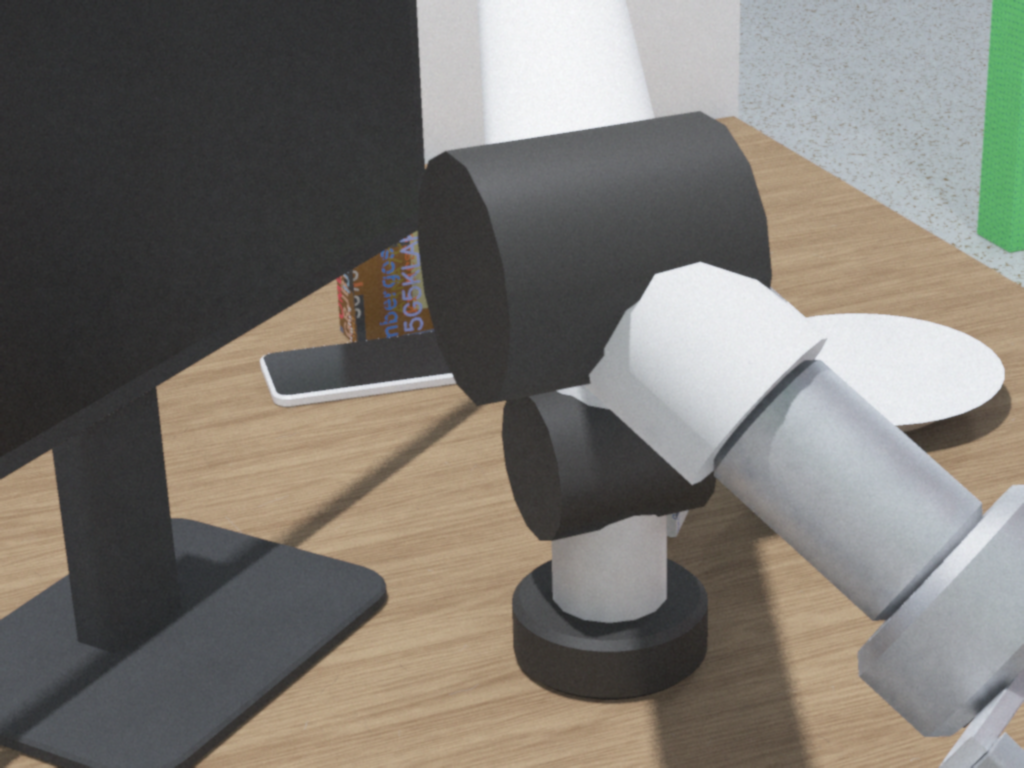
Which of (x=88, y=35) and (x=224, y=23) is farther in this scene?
(x=224, y=23)

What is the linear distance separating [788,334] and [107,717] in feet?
1.79

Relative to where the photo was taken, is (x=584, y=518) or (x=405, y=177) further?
(x=405, y=177)

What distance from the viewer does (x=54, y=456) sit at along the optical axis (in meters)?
1.06

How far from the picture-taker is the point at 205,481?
1.29 m

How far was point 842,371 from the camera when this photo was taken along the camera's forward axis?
1403 millimetres

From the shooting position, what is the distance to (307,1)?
112.1cm

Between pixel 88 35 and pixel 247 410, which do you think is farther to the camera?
pixel 247 410

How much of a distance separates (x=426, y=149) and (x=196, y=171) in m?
0.79

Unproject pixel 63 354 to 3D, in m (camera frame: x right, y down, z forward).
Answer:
(-0.213, -0.014, 1.003)

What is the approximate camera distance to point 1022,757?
55.1 centimetres

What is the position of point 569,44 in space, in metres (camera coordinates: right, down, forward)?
(0.020, -0.116, 0.724)

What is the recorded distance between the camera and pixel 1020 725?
1032 mm

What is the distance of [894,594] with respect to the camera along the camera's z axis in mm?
600

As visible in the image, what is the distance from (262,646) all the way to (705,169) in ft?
1.81

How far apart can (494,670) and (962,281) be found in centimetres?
61.3

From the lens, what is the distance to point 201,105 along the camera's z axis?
1059 mm

